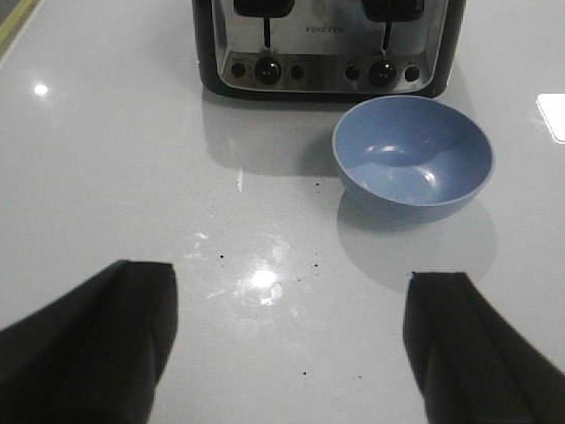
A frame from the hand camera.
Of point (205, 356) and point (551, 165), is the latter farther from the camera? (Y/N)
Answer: Y.
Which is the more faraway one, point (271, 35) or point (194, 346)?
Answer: Point (271, 35).
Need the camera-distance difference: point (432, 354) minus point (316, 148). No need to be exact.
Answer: -407 millimeters.
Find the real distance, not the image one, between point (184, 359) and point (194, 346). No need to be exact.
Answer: 11 millimeters.
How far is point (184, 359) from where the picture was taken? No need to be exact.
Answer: 365 millimeters.
